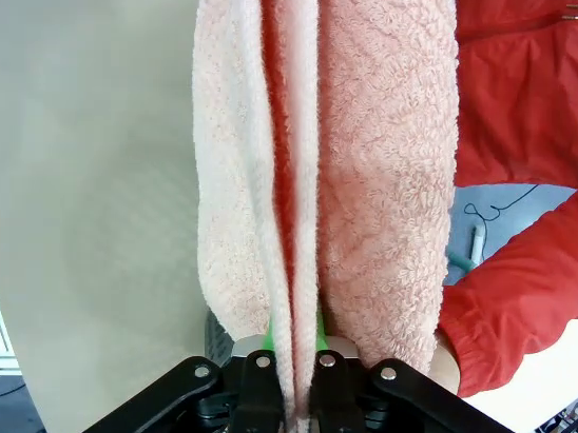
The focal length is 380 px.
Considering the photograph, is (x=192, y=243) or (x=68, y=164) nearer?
(x=68, y=164)

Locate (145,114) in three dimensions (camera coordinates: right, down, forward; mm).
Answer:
(-185, -132, 456)

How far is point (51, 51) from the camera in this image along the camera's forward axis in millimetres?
394

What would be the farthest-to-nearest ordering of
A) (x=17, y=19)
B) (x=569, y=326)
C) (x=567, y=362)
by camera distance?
1. (x=567, y=362)
2. (x=569, y=326)
3. (x=17, y=19)

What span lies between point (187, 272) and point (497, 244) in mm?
1991

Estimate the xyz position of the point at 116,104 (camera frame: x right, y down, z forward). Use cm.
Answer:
(-22.1, -14.4, 44.0)

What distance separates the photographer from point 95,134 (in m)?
0.44

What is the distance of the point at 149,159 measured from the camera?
0.47 metres

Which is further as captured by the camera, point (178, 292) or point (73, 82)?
point (178, 292)

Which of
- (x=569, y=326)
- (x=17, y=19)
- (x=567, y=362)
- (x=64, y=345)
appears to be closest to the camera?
(x=17, y=19)

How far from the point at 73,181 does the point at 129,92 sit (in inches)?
5.45

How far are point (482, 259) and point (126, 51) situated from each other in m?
2.05

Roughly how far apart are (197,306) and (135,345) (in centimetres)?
11.7

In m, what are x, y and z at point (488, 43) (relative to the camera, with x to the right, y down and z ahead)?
(0.234, -0.201, 0.370)

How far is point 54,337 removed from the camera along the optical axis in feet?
1.57

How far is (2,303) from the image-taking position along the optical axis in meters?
0.44

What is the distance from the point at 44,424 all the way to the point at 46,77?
570 mm

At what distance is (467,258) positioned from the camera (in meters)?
1.84

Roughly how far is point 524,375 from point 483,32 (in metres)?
1.00

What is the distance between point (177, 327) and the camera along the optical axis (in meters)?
0.54

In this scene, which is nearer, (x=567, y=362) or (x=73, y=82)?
(x=73, y=82)

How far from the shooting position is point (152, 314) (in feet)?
1.71

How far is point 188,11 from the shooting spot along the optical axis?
43.9cm
